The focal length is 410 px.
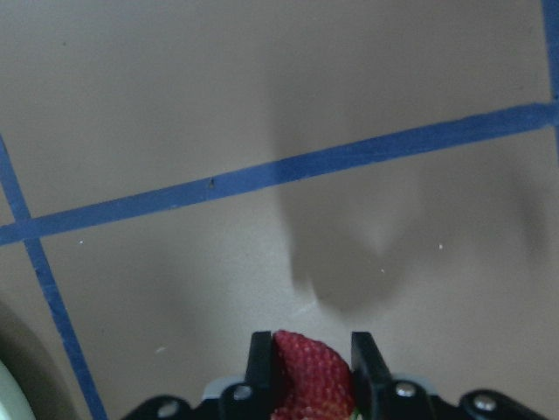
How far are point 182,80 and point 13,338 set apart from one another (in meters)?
0.163

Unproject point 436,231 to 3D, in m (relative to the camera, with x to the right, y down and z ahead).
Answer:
(0.061, 0.008, 0.158)

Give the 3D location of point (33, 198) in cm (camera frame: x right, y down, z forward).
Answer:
(-11.5, -0.6, 18.7)

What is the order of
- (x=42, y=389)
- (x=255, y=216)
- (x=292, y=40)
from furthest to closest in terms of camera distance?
(x=42, y=389)
(x=255, y=216)
(x=292, y=40)

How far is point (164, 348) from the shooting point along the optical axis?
0.644ft

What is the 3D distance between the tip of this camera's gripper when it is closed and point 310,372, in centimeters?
2.7

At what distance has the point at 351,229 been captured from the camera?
0.164 meters

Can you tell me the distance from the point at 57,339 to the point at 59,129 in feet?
0.349

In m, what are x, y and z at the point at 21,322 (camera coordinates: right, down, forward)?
(-0.133, 0.057, 0.207)

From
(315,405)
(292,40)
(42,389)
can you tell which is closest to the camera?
(315,405)

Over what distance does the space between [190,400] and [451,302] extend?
0.133m

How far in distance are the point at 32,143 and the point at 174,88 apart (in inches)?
2.86

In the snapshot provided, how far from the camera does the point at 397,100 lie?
14.9 cm

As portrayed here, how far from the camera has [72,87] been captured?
17.0 centimetres

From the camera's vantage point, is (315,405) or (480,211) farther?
(480,211)

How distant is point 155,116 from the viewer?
0.167 metres

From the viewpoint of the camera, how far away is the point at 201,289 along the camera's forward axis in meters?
0.184

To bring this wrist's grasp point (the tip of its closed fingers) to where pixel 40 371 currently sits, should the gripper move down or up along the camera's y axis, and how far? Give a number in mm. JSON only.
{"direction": "down", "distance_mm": 27}

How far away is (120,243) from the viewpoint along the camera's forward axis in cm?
18.5

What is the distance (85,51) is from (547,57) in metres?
0.173

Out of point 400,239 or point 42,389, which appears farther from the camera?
point 42,389

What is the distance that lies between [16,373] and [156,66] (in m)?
0.181

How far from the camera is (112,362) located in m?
0.204

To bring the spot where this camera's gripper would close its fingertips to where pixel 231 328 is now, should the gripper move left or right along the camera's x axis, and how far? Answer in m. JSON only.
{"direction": "left", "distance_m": 0.035}

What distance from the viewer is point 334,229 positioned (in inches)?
6.51

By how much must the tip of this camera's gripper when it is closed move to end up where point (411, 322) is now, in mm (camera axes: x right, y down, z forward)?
(43, -11, 10)

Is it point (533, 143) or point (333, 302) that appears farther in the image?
point (333, 302)
